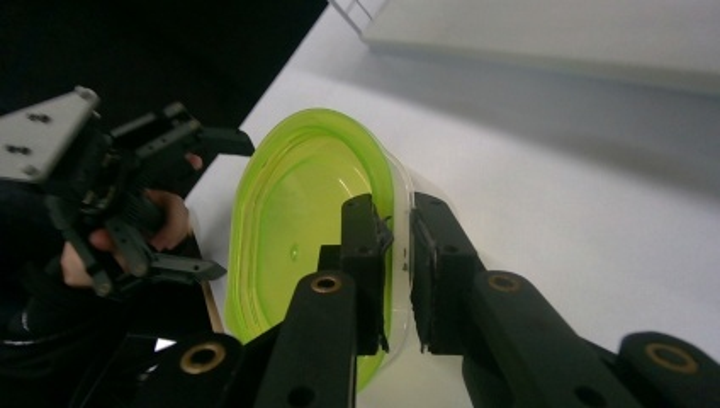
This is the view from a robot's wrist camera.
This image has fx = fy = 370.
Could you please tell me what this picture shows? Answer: A dark gripper is holding the rim of a lime-green plastic container over a white surface, with another gripper-like device nearby on the left.
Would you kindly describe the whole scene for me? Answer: In the foreground, the black jaws of a gripper close around the edge of a translucent lime-green container on a white surface. To the left, a hand is visible behind a second dark mechanical gripper with a light-coloured plate. The upper left background is very dark, and a pale, flat-sided object sits at the upper right.
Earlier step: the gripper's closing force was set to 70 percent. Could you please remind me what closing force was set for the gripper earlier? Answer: The gripper's closing force was set to 70 percent.
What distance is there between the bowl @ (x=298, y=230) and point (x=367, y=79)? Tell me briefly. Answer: 17 centimetres or so.
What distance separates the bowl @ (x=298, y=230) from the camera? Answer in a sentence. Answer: It's 20 centimetres away.
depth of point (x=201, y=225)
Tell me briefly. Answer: 40 centimetres.
